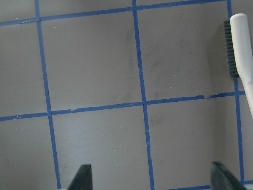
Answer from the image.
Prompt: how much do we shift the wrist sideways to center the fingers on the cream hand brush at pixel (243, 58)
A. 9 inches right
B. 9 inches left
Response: A

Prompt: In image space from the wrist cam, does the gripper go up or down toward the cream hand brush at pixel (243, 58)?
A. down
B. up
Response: B

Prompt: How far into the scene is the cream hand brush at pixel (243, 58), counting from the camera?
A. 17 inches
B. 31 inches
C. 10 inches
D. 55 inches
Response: A

